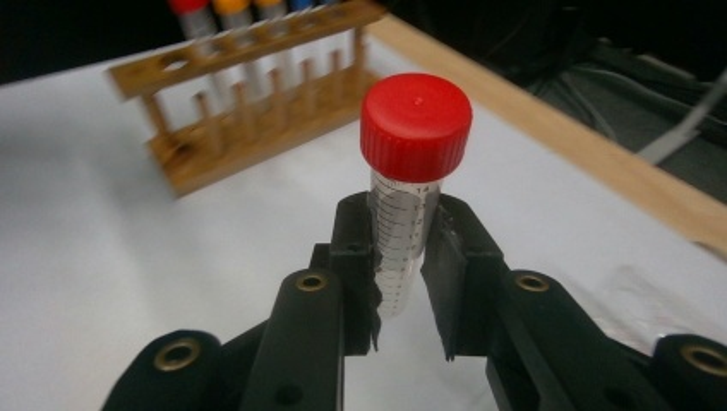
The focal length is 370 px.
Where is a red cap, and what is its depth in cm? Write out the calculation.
Position in the image: (417, 108)
Opposite edges: (415, 74), (415, 182)
Apparent size = 182 - 74 = 108 px
Physical size: about 1.8 cm
Depth = focal length * physical size / apparent size = 370 * 1.8 / 108 = 6.2 cm
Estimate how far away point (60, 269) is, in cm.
25.5
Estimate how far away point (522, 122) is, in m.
0.420
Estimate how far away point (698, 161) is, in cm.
132.2
